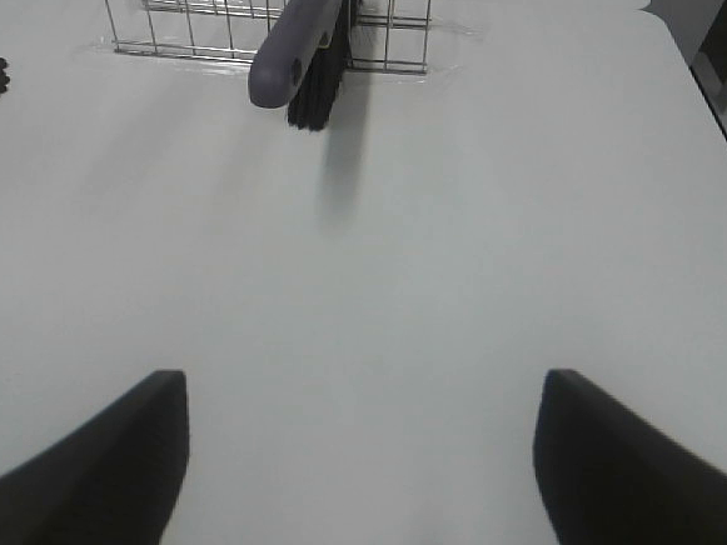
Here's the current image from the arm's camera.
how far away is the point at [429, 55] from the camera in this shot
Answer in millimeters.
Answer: 607 mm
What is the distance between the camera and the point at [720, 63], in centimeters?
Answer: 161.6 cm
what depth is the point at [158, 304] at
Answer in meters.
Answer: 0.414 m
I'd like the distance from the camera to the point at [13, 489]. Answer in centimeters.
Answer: 7.7 cm
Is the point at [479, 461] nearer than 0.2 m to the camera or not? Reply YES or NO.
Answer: NO
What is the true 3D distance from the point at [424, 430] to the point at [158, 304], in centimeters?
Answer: 19.1 cm
